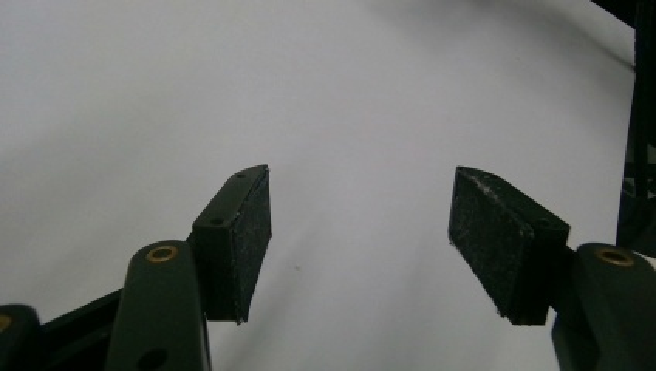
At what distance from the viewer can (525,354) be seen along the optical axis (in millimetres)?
178

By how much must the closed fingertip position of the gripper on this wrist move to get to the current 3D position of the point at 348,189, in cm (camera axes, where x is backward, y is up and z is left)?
(-8.0, 0.0, -0.2)

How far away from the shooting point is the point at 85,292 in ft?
0.45

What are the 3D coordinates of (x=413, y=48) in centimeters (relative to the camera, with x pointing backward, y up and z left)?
(-26.0, 10.7, -6.7)

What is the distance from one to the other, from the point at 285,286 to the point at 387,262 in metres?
0.06

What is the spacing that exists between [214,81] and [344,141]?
8.5 cm

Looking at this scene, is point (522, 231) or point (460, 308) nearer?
point (522, 231)

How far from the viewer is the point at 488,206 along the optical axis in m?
0.09

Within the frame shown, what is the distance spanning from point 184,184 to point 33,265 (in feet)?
0.22

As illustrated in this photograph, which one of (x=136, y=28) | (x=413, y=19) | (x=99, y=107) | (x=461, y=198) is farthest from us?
(x=413, y=19)

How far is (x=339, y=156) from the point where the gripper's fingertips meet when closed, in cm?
9.0

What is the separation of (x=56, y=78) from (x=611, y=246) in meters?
0.24

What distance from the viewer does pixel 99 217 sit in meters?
0.15

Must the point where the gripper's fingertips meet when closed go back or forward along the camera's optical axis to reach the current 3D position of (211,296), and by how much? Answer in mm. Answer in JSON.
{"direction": "back", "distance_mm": 38}

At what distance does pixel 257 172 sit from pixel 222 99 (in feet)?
0.38

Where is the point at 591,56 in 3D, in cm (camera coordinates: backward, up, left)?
(-32.5, 12.6, -25.7)

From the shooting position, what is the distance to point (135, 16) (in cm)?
20.3

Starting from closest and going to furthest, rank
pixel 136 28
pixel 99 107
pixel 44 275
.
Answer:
pixel 44 275 < pixel 99 107 < pixel 136 28

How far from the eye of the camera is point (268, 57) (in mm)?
217

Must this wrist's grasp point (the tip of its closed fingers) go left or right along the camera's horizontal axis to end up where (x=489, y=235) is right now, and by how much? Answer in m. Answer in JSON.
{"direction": "right", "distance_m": 0.031}

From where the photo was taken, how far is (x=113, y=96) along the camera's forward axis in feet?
0.58

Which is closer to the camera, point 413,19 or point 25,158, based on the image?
point 25,158

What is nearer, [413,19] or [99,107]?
[99,107]

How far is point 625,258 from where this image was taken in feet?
0.22

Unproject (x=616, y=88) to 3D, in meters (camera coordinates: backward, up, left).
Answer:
(-0.312, 0.091, -0.270)

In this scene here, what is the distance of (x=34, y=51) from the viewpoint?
176mm

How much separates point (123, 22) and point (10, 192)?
11.5cm
